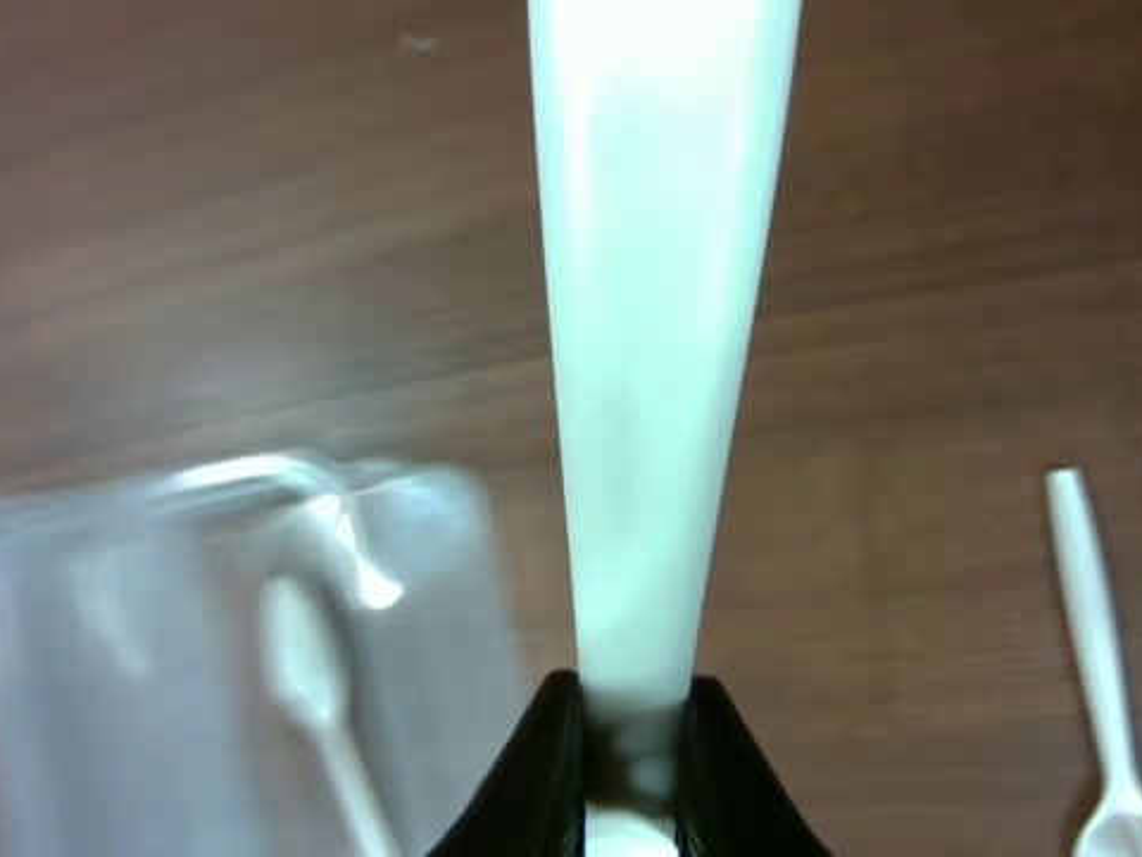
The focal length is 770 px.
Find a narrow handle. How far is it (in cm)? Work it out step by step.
Position in the image: (1076, 539)
Edge pixels: (1063, 469), (1121, 783)
Apparent size = √((1121 - 1063)² + (783 - 469)²) = 319 px
Real size ≈ 10.2 cm
Depth = focal length · real size / apparent size = 770 · 10.2 / 319 = 24.6 cm
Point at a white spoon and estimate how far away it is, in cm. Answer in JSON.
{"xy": [303, 665], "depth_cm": 30.8}
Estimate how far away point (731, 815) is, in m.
0.06
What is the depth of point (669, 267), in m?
0.07
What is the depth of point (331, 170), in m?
0.30
